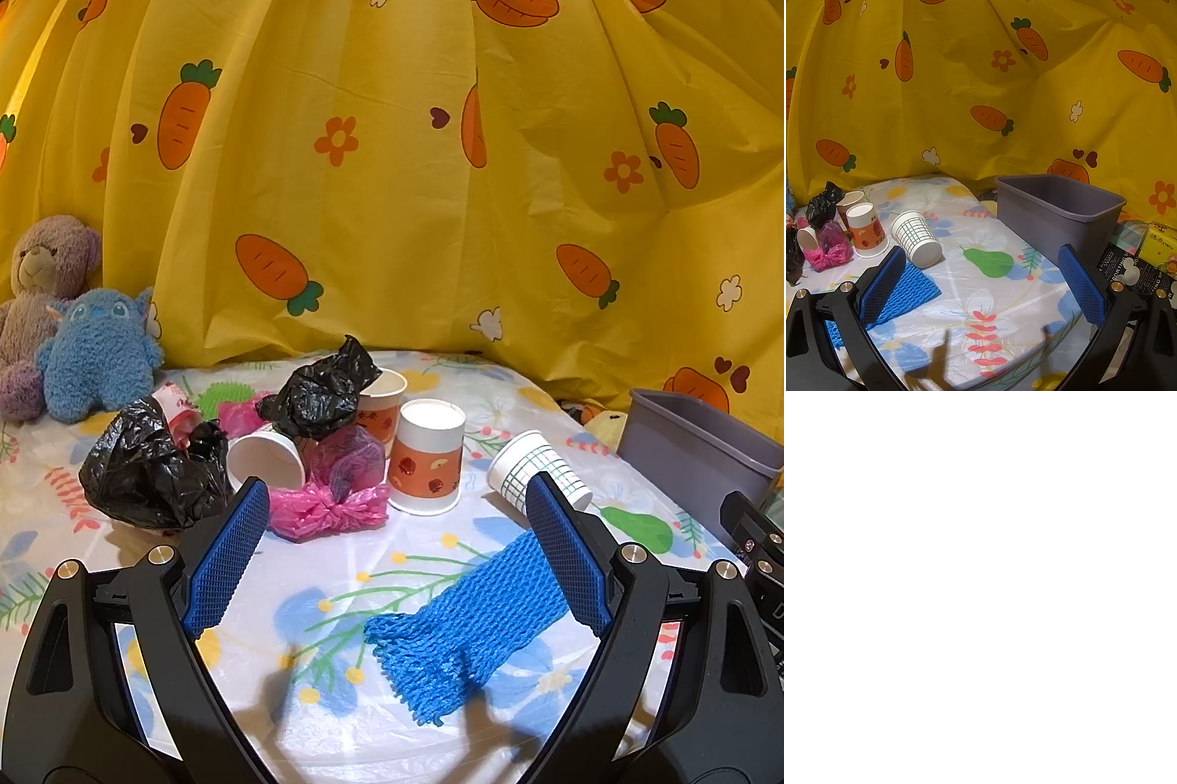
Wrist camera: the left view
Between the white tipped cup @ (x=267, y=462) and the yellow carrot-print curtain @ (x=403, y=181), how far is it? ~39.8 cm
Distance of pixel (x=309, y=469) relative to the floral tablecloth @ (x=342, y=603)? ~10.7 cm
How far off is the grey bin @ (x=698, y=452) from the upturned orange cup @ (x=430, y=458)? ~29.2 cm
